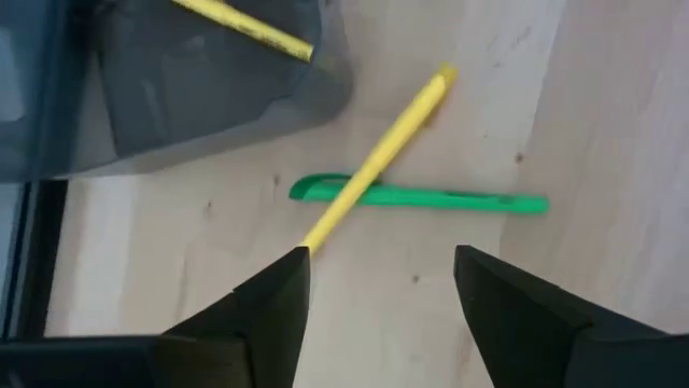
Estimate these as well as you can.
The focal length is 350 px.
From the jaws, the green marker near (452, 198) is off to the right as seen in the photo.
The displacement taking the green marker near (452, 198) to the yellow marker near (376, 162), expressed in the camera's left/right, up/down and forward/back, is 41 millimetres left, 21 millimetres up and 9 millimetres forward.
